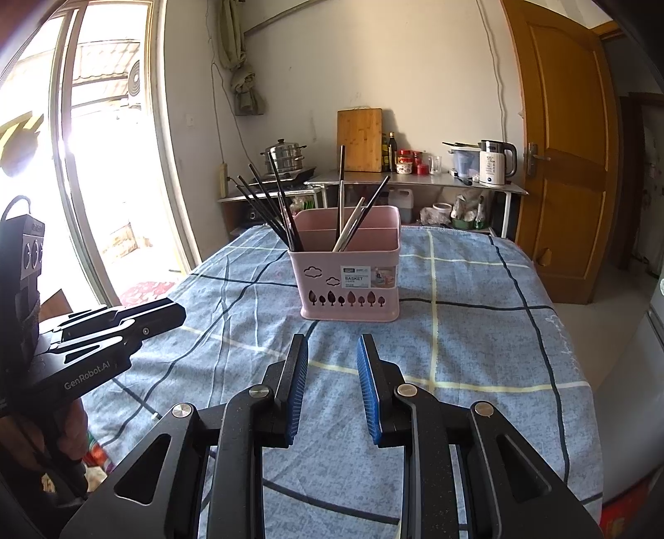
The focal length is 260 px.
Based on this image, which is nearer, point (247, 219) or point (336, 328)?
point (336, 328)

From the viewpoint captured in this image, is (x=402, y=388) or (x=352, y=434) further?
(x=352, y=434)

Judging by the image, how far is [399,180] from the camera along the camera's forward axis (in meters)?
1.229

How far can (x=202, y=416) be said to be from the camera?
0.065 metres

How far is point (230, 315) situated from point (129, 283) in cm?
274.1

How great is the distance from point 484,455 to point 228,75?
212.7cm

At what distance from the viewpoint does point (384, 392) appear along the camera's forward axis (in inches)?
3.17

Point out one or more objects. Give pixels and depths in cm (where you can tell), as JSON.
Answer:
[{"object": "pink utensil basket", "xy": [351, 282], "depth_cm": 33.9}, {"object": "bright window", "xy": [104, 166]}]

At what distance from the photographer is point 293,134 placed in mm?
1660

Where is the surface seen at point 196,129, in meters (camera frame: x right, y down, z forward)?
(-0.843, -0.932, 1.239)

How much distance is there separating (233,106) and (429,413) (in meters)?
2.041

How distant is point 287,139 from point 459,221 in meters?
1.339

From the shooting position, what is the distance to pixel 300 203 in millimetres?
1488

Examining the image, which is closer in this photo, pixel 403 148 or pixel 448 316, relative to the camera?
pixel 448 316

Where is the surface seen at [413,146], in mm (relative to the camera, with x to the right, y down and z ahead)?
(538, -861, 1448)

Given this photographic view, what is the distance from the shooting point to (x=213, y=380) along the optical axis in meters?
0.284

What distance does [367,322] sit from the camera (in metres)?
0.356

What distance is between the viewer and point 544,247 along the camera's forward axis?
1.128 metres
